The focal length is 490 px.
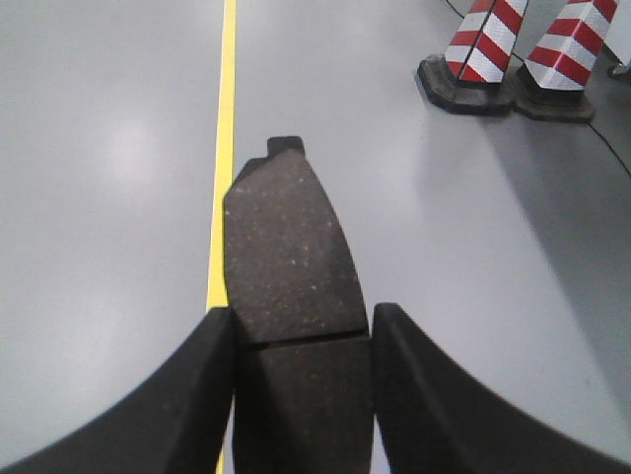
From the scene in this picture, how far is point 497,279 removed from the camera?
141.8 cm

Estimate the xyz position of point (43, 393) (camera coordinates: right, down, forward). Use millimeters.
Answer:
(-546, 372, 1029)

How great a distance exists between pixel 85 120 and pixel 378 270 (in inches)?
42.16

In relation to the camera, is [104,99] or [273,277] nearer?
[273,277]

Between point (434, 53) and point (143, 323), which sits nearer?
point (143, 323)

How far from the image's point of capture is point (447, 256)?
145.0cm

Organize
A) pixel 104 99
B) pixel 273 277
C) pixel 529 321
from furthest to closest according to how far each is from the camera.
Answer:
1. pixel 104 99
2. pixel 529 321
3. pixel 273 277

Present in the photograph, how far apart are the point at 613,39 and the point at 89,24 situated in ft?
7.761

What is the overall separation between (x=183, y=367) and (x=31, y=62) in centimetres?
204.2

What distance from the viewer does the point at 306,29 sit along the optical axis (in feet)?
7.392

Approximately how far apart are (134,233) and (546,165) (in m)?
1.469

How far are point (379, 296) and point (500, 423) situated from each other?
4.106ft

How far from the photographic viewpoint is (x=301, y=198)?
0.128m

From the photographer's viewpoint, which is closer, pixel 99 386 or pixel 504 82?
pixel 99 386

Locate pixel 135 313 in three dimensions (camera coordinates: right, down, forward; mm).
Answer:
(-407, 235, 1179)

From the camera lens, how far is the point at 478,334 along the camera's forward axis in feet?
4.209

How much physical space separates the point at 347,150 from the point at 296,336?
1.624m

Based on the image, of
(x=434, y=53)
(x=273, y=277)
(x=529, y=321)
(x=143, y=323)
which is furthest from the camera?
(x=434, y=53)

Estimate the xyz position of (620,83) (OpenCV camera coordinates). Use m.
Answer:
(1.508, -0.633, 2.335)

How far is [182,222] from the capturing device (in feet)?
4.550

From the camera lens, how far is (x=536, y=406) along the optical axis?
117.1 centimetres

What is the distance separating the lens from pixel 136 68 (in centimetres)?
185.4

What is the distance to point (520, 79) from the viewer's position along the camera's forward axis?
7.004ft
